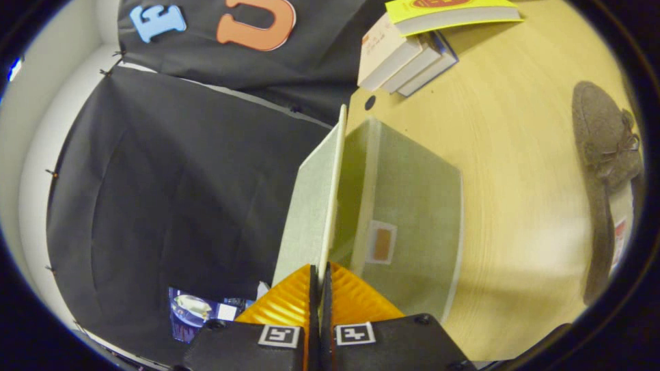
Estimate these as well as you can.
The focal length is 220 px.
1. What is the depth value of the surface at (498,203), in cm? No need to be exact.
22
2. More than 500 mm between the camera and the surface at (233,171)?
Yes
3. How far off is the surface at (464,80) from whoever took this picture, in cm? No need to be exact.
32
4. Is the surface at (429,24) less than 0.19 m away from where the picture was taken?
No
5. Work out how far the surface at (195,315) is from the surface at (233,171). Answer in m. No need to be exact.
0.76
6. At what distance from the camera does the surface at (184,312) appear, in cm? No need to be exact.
61
